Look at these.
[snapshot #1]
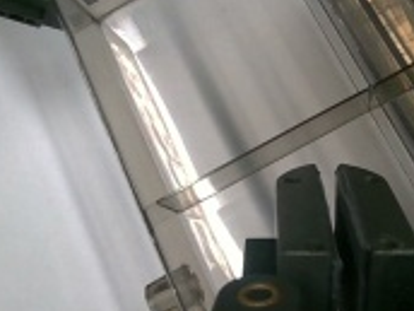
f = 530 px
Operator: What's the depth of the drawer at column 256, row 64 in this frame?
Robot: around 234 millimetres
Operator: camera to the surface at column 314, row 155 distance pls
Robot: around 216 millimetres
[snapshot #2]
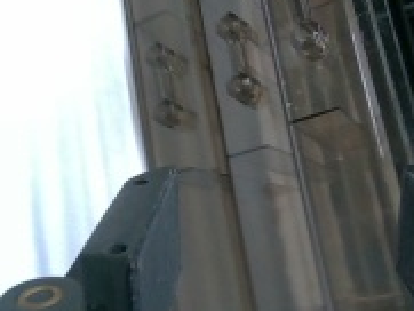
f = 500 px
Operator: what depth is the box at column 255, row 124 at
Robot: around 193 millimetres
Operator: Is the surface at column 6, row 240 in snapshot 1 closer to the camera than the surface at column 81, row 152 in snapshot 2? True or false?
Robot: false
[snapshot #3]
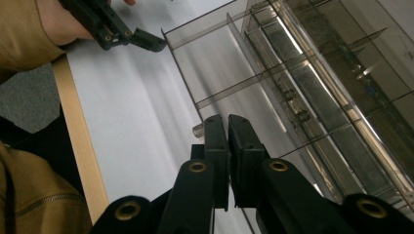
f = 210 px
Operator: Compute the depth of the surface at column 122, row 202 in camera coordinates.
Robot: around 58 millimetres
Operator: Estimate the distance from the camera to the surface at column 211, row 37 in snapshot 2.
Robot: around 204 millimetres
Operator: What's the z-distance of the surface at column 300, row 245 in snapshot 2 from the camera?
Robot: around 178 millimetres
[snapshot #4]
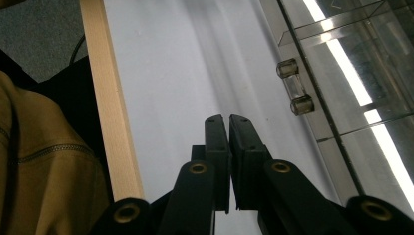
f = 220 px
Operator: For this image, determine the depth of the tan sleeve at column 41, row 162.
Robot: around 234 millimetres
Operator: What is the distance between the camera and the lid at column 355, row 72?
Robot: around 212 millimetres
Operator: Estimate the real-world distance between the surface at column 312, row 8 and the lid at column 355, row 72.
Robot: around 83 millimetres
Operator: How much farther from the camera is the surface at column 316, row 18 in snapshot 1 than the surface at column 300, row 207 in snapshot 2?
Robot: 54 millimetres
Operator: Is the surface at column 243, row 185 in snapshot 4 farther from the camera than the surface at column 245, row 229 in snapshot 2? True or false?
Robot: false
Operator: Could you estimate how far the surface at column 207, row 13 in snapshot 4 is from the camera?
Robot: around 232 millimetres
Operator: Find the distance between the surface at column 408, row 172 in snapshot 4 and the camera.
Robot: around 188 millimetres
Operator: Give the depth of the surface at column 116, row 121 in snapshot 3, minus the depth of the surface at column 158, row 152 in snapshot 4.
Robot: 68 millimetres
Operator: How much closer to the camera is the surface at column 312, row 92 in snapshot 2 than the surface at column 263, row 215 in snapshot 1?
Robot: 30 millimetres
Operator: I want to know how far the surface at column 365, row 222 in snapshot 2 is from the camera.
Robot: around 169 millimetres
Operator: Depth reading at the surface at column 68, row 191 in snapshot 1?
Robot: around 234 millimetres
